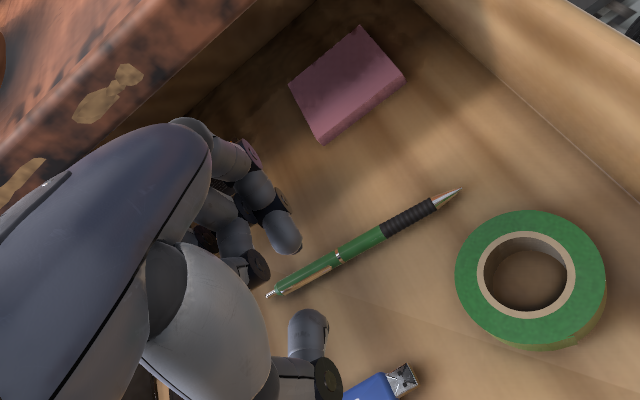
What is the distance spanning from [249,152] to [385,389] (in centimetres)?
13.5

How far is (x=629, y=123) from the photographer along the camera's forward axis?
160 mm

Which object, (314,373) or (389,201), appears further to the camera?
(389,201)

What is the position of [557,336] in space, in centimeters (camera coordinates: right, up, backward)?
(9.8, -5.6, -17.8)

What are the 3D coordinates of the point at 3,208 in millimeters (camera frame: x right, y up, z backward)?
(-141, -4, -193)

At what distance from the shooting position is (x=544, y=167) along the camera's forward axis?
0.754 ft

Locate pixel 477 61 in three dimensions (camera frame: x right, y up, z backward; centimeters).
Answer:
(10.3, 9.0, -28.3)

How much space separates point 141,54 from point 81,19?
4.6 cm

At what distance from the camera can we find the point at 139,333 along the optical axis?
84mm

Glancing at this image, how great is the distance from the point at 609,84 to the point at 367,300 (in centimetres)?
15.9

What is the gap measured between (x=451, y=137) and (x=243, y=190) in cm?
14.6

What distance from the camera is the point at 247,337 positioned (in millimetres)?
105

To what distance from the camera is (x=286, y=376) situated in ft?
0.430

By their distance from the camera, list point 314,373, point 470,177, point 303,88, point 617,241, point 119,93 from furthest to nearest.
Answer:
point 303,88 > point 470,177 > point 617,241 > point 119,93 > point 314,373

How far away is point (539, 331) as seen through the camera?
182 millimetres

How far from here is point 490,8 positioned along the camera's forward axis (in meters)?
0.207

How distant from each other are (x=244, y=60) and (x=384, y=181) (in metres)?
0.230

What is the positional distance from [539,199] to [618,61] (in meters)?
0.096

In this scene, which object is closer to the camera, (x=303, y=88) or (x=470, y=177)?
(x=470, y=177)

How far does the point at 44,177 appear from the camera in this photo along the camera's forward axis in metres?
0.189

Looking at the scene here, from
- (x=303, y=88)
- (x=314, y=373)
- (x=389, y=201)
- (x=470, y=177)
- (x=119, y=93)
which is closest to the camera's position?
(x=314, y=373)

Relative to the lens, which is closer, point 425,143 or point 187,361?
point 187,361

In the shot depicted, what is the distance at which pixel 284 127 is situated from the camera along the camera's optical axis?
0.359 meters
